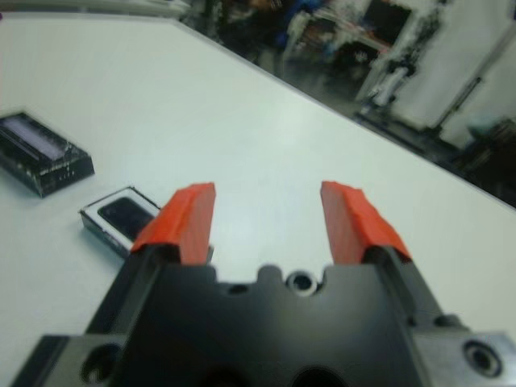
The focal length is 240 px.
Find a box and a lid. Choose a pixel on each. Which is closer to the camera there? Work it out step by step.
Box: pixel (95, 221), depth ≈ 19.1 cm
Lid: pixel (44, 158), depth ≈ 21.2 cm
Comparison: 19.1 < 21.2
Closer to the camera: box
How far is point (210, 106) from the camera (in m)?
0.43
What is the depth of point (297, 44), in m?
3.42
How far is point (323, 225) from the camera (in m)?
0.29
